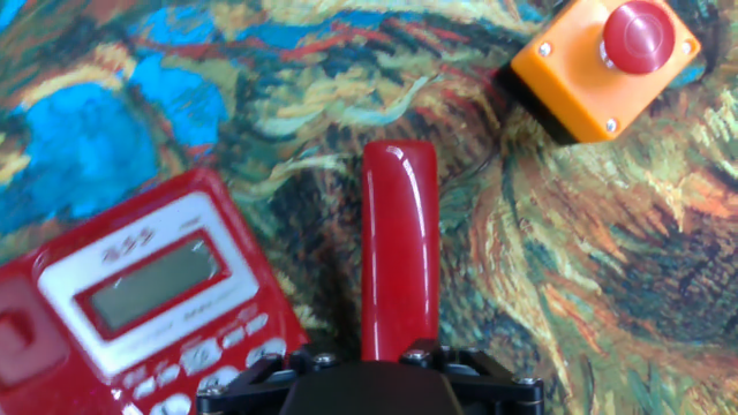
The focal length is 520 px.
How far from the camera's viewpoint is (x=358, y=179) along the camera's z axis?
344mm

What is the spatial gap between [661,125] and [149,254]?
34.2 cm

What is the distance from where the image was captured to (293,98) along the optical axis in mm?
336

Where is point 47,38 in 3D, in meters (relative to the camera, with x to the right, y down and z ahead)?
(-0.201, -0.108, 0.321)

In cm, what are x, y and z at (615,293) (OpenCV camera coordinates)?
(17.0, 5.5, 36.8)

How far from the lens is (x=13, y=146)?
0.322 metres

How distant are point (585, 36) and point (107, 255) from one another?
0.284m

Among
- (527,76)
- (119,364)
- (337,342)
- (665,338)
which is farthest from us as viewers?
(665,338)

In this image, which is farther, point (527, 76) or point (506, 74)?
point (506, 74)

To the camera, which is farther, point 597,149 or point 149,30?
point 597,149

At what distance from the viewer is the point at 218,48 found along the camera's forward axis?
0.331 m

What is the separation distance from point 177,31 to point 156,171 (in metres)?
0.089

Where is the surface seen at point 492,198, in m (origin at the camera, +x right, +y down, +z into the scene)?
(0.081, -0.011, 0.354)

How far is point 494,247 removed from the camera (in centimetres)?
35.8

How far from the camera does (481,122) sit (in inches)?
13.74

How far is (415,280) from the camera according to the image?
31.7 centimetres

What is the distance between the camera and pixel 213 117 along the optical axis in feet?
1.092

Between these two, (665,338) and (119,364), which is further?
(665,338)

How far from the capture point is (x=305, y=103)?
337 mm

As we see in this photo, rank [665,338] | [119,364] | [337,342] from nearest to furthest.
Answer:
1. [119,364]
2. [337,342]
3. [665,338]

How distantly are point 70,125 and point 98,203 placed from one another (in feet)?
0.167

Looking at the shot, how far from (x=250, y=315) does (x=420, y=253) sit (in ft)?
0.346

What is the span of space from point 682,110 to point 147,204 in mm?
355
